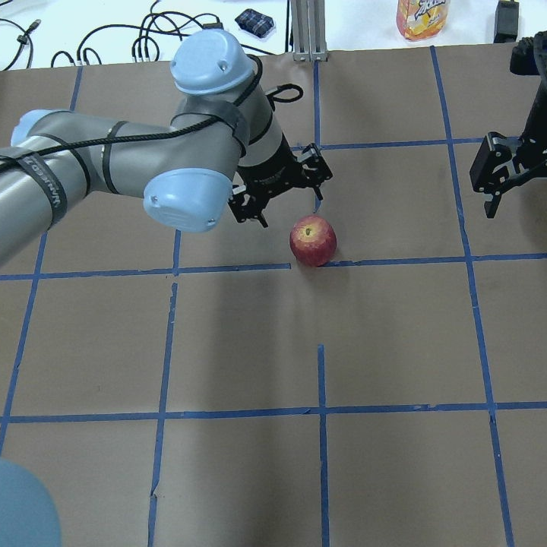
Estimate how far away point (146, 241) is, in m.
0.920
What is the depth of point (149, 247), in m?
0.914
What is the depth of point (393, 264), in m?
0.875
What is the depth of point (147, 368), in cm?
83.1
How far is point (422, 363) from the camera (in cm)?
80.5
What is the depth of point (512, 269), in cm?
86.2
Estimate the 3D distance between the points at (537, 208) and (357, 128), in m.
0.351
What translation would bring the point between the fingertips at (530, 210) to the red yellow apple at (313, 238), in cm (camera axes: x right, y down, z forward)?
-24.1, 1.5, 24.5
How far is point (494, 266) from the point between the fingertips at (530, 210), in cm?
28.3
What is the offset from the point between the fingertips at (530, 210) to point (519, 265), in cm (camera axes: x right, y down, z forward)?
9.4, 5.8, 26.9
